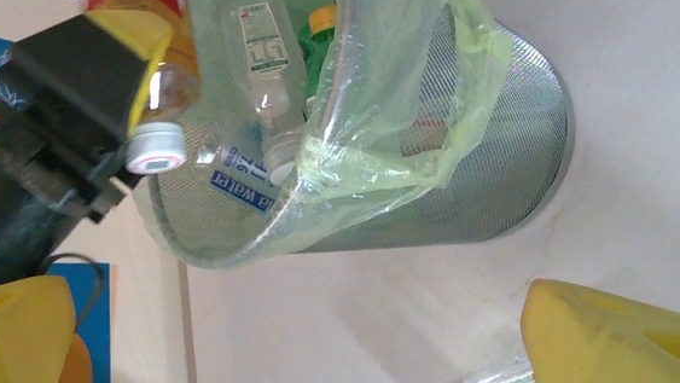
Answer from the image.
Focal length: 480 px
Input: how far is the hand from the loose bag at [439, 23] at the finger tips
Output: around 0.221 meters
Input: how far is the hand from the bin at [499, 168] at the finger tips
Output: around 0.287 meters
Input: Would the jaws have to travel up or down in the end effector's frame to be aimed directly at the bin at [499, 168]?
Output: down
